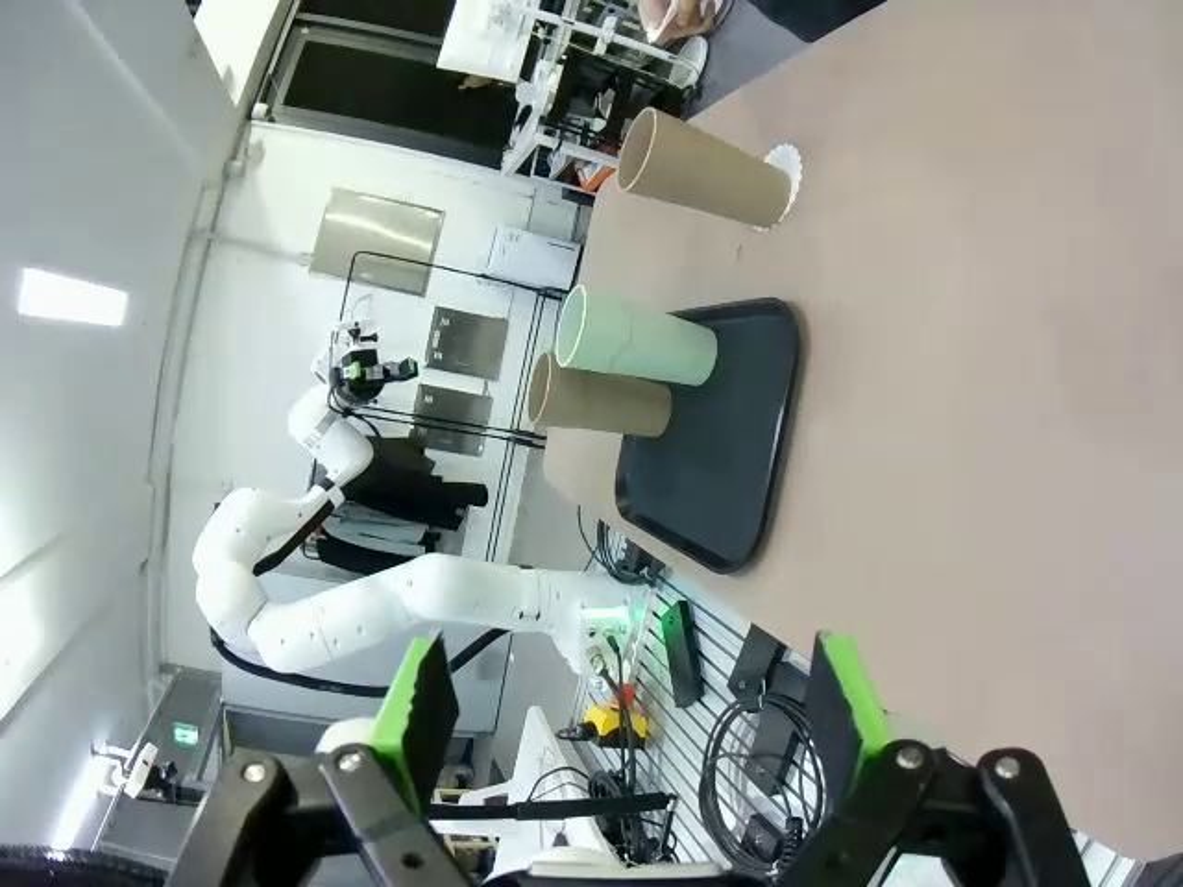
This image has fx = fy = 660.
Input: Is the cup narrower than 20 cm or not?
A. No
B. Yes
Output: B.
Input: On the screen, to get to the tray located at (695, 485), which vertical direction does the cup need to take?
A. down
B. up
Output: A.
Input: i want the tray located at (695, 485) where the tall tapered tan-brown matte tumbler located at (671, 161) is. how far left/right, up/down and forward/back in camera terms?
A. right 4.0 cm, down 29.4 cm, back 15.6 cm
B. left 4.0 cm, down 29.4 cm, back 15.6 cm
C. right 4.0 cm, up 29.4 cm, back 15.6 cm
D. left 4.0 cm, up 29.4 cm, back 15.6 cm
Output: D.
